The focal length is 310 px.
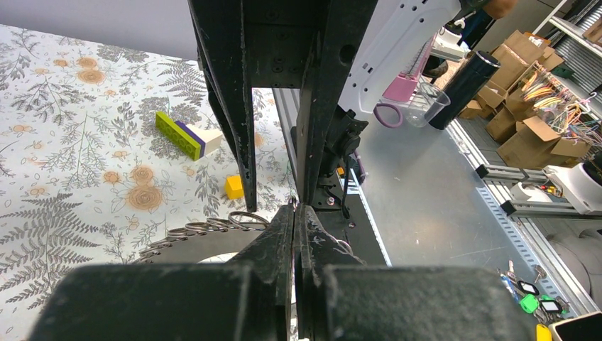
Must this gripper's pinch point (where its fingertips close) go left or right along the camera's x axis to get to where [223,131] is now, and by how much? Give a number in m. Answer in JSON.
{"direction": "left", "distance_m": 0.044}

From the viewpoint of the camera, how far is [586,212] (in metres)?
0.789

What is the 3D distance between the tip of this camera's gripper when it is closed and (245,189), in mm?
28

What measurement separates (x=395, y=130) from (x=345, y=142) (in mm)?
348

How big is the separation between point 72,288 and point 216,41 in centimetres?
10.8

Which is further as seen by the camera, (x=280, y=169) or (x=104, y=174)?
(x=280, y=169)

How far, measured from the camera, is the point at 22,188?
1.232 ft

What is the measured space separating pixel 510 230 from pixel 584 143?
2535 mm

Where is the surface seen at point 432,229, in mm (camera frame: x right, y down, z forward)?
(249, 107, 581)

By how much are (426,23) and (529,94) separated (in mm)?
3197

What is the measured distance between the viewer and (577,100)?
8.626 feet

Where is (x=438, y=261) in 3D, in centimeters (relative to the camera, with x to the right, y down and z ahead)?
(23.9, 15.4, 53.5)

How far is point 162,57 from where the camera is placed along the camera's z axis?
63.8cm

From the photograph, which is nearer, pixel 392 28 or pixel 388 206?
pixel 392 28

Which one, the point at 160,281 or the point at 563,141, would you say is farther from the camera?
the point at 563,141

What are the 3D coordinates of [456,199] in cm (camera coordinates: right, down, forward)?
(34.2, 5.7, 67.2)

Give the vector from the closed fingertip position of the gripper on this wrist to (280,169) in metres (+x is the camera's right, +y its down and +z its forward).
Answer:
(-0.037, -0.026, 0.400)

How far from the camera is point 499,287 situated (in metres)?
0.032

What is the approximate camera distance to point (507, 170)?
2.612ft

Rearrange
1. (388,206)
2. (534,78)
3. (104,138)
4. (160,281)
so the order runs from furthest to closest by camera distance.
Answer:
(534,78) > (388,206) > (104,138) > (160,281)

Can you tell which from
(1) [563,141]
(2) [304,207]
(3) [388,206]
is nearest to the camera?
(2) [304,207]

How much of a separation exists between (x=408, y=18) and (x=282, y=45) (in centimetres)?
32.1

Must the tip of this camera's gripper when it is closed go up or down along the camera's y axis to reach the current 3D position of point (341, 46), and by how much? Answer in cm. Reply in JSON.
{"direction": "up", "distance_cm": 7.2}

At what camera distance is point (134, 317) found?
0.030 metres

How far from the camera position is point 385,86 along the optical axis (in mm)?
443

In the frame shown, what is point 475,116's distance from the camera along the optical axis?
313.6 cm

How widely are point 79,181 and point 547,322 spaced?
0.780 metres
